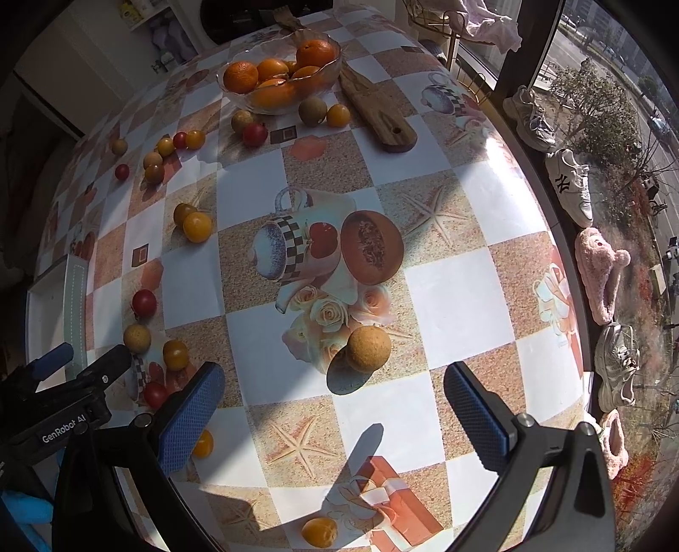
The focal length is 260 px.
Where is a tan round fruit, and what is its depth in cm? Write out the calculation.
Location: (368, 345)
Edge pixels: (368, 325), (368, 372)
Apparent span = 372 - 325 = 47 px
Actual span ≈ 2.7 cm
Depth = focal length × actual span / apparent span = 260 × 2.7 / 47 = 14.9 cm
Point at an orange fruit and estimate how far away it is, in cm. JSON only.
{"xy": [241, 75], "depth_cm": 16.9}
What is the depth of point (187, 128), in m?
0.230
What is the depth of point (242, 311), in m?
0.173
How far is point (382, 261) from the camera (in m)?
0.167
